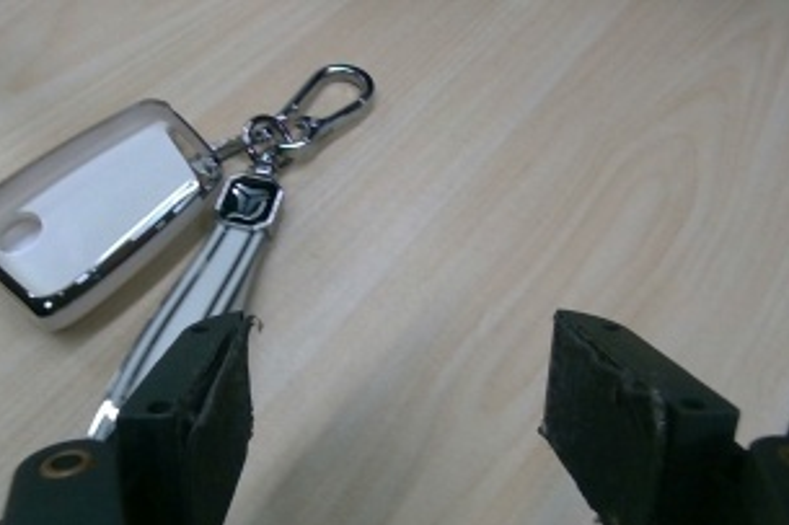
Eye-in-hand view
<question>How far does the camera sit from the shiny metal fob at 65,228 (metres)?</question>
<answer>Approx. 0.145 metres.</answer>
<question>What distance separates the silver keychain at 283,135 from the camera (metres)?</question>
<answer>Approx. 0.173 metres.</answer>
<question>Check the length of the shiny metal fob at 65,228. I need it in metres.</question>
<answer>Approx. 0.065 metres.</answer>
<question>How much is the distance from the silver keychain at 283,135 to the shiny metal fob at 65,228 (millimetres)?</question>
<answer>Approx. 68 millimetres.</answer>
